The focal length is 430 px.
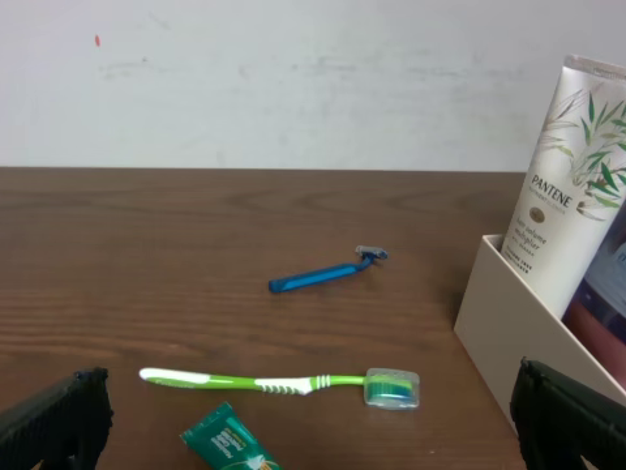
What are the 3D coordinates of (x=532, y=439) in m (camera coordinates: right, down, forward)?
(0.041, 0.038, 0.079)

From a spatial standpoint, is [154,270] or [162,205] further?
[162,205]

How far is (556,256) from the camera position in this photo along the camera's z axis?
243 millimetres

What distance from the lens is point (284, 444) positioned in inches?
10.14

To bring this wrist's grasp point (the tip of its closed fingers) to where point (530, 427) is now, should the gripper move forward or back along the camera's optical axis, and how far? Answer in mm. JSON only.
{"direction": "back", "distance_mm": 17}

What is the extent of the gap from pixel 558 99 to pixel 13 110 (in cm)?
61.5

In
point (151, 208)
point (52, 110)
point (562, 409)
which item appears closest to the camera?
point (562, 409)

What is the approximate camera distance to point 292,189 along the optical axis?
0.555 m

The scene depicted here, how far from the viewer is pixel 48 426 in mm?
73

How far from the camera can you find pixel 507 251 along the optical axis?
271 millimetres

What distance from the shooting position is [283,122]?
1.891ft

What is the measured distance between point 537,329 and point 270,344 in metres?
0.184

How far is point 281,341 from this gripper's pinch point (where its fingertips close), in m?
0.242

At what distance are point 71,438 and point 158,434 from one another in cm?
20.3

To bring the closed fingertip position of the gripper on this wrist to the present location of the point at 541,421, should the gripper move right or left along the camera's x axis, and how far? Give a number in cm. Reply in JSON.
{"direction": "right", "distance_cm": 4.4}

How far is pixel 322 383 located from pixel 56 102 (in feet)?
1.645

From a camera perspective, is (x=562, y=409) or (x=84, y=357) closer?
(x=562, y=409)

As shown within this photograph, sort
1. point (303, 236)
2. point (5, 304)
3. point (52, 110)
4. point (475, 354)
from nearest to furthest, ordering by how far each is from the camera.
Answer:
point (475, 354), point (5, 304), point (303, 236), point (52, 110)

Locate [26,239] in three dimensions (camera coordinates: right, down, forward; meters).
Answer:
(-0.297, 0.005, 0.428)

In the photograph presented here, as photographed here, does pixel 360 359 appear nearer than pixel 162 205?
Yes

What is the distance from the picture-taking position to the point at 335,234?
1.538 feet

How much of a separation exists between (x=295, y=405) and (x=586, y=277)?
0.204 m

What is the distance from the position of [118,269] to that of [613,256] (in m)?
0.390

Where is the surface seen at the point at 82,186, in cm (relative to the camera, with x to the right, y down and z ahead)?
(-29.6, -6.3, 53.4)

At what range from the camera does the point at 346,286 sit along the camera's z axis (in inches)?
15.47

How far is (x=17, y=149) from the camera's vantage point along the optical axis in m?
0.567

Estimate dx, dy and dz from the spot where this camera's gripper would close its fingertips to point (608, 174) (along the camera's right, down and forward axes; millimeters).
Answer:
(151, -64, 118)
